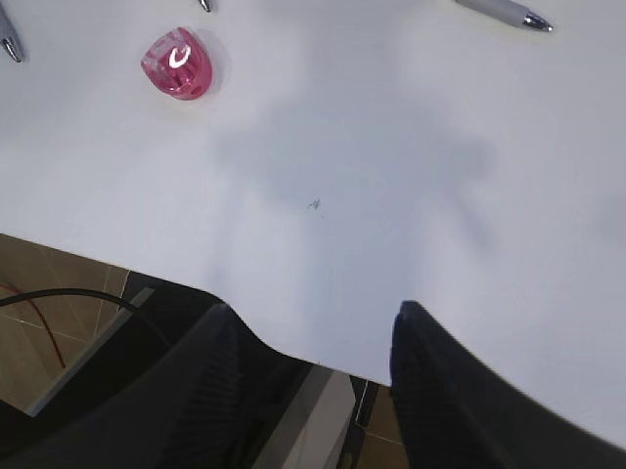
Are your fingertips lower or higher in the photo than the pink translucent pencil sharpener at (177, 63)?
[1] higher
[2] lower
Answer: [2] lower
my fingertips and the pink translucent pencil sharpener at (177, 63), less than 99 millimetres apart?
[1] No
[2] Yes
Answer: [1] No
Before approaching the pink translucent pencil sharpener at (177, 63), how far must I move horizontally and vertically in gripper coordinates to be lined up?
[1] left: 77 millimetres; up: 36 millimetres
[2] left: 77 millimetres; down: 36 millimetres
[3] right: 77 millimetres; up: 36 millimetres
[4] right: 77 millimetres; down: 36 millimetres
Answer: [1] left: 77 millimetres; up: 36 millimetres
